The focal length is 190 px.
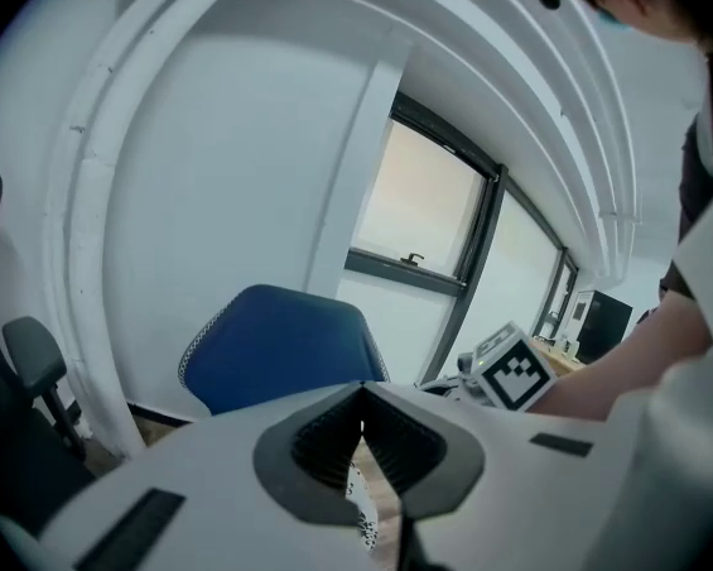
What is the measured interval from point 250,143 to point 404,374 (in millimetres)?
1460

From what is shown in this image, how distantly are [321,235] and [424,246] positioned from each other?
0.714m

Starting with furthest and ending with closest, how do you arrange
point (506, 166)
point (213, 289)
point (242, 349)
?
point (506, 166) → point (213, 289) → point (242, 349)

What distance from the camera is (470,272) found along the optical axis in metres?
1.109

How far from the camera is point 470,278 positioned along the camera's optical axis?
1.102m

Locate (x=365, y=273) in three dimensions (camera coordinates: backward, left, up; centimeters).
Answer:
(-91.6, -4.3, 5.8)

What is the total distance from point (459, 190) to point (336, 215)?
91.5 centimetres

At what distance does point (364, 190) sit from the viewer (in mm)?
533

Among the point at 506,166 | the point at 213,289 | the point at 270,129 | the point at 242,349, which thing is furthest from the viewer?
the point at 506,166

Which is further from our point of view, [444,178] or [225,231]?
[444,178]

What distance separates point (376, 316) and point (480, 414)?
98.4cm

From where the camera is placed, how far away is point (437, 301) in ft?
3.713

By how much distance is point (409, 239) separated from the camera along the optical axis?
3.295 feet

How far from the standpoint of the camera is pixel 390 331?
1.096m

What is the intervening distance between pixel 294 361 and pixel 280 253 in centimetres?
30.3

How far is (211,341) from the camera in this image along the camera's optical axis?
0.320m

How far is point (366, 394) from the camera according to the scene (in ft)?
0.322

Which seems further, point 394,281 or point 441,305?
point 441,305

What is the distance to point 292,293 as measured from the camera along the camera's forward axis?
0.407m

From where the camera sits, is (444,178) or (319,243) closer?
(319,243)

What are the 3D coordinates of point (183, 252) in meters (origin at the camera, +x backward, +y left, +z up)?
(-0.430, 0.492, 0.097)

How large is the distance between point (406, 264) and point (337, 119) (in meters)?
0.717

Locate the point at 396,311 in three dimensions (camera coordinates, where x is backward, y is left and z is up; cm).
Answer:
(-106.6, -23.0, -14.8)
